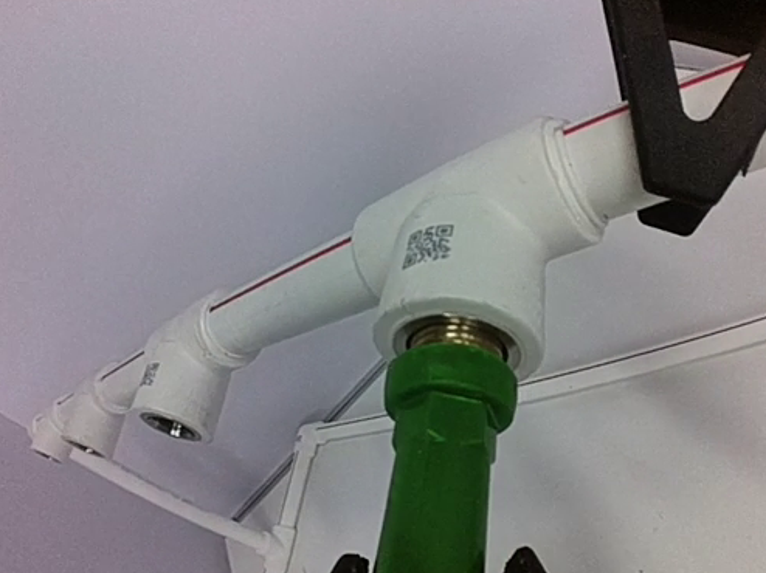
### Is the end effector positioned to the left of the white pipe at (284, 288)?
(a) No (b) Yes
(a)

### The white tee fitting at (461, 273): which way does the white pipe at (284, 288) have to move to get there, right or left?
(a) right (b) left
(a)

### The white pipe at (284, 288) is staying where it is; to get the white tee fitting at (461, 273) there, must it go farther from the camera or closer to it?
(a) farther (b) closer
(a)

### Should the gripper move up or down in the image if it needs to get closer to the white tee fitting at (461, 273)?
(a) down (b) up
(b)

